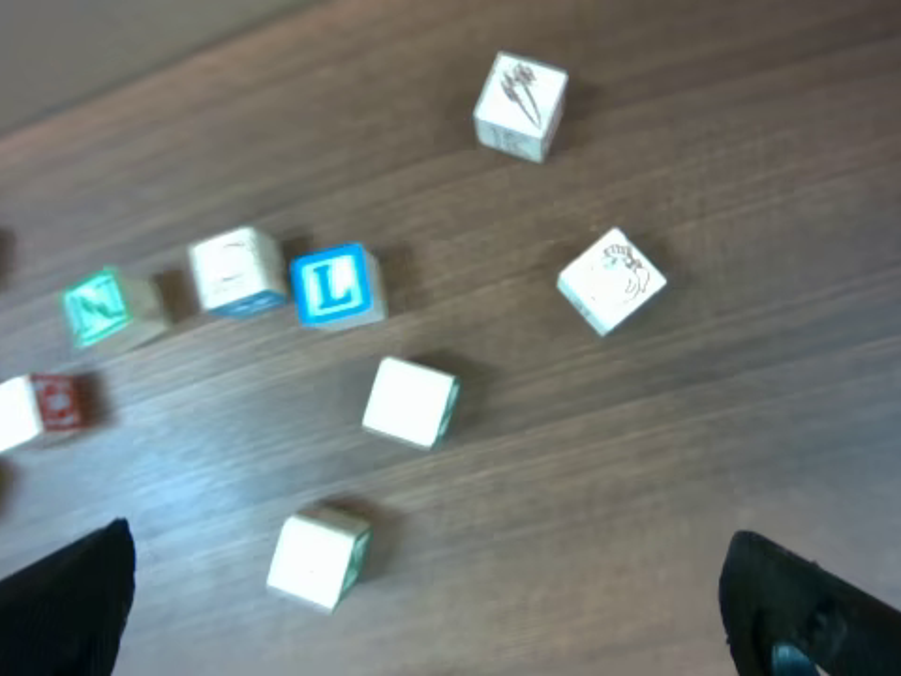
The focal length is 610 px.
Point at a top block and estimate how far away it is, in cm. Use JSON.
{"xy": [519, 109], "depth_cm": 25.6}
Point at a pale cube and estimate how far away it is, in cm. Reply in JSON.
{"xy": [610, 280], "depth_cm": 24.4}
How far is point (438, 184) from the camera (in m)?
0.291
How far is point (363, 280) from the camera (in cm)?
25.8
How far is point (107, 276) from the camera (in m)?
0.279
